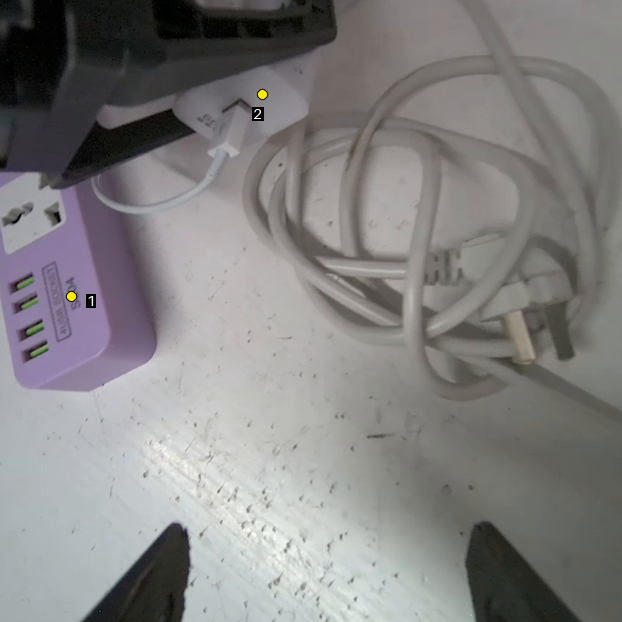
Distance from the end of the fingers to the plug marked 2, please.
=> around 129 millimetres
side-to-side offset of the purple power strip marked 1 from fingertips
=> left by 111 millimetres
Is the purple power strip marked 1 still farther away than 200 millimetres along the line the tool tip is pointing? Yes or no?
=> no
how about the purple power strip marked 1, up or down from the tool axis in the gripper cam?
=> up
